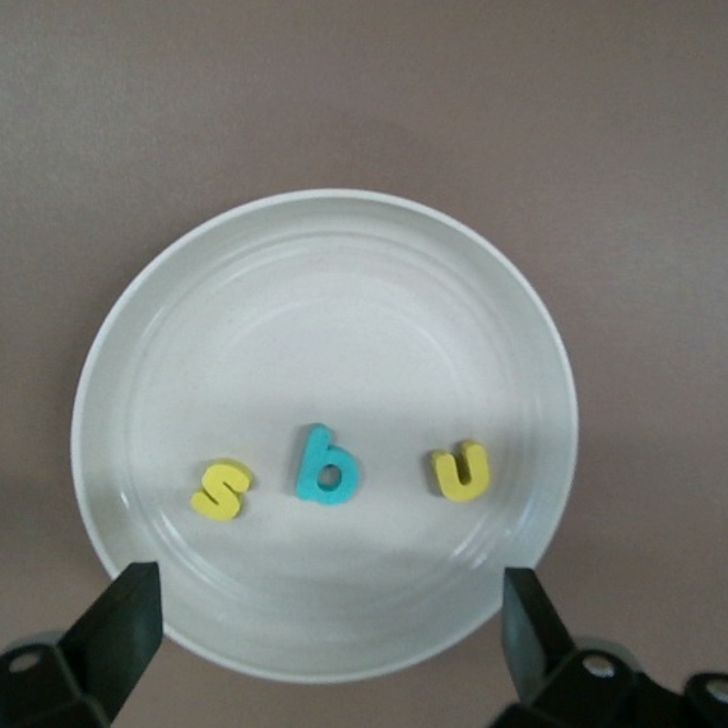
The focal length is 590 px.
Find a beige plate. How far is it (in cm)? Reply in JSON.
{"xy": [190, 302], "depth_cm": 22.7}
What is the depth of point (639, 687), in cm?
10.1
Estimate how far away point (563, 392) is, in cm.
24.5
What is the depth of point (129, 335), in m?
0.217
